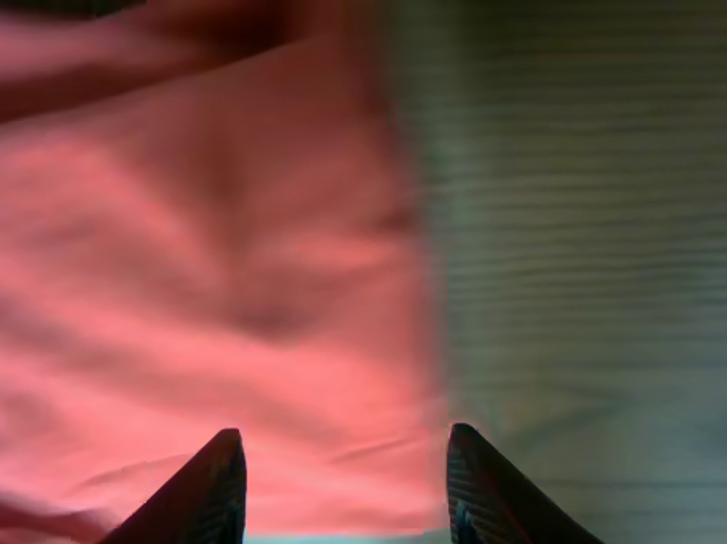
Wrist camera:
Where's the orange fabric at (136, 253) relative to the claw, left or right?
left
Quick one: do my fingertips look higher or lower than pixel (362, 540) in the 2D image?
higher
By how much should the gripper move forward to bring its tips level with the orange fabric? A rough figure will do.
about 0.06 m
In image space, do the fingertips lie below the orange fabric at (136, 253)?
yes
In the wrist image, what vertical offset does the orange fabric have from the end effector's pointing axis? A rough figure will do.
up by 0.02 m
